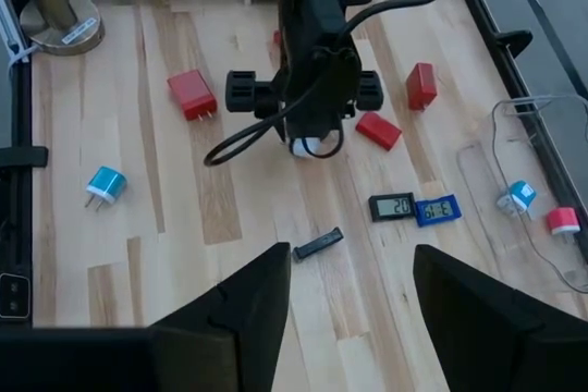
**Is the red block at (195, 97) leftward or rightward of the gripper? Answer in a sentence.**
In the photo, the red block at (195, 97) is found to the left of the gripper.

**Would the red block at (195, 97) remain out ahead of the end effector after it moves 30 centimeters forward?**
yes

